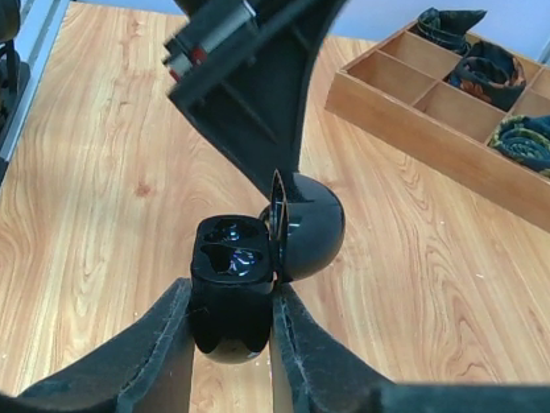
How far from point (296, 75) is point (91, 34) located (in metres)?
0.46

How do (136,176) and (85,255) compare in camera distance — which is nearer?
(85,255)

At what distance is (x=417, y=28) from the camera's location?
69.4cm

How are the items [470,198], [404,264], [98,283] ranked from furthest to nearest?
[470,198], [404,264], [98,283]

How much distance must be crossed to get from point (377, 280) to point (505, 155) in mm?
198

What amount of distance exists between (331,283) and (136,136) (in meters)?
0.23

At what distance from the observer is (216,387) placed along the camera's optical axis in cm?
33.0

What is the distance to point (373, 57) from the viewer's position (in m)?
0.62

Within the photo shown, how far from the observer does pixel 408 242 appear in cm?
46.6

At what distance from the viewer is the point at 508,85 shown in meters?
0.60

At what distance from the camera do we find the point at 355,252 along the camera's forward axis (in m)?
0.44

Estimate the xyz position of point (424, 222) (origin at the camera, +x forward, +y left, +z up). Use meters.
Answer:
(0.490, -0.141, -0.015)

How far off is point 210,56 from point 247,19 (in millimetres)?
24

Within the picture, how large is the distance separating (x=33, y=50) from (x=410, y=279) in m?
0.47

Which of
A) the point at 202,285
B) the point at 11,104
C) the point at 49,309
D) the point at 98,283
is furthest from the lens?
the point at 11,104

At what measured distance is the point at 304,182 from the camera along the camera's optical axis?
0.441 feet

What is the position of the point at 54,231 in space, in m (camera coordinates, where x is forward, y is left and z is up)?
(0.392, 0.172, -0.019)

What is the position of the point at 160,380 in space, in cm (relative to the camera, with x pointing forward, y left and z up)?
(8.5, 2.0, -3.0)

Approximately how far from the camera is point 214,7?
9.10 inches

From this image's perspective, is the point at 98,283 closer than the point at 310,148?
Yes

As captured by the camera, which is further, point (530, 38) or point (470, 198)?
point (530, 38)

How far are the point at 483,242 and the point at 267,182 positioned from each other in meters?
0.30

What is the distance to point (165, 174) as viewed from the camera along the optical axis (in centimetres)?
46.4
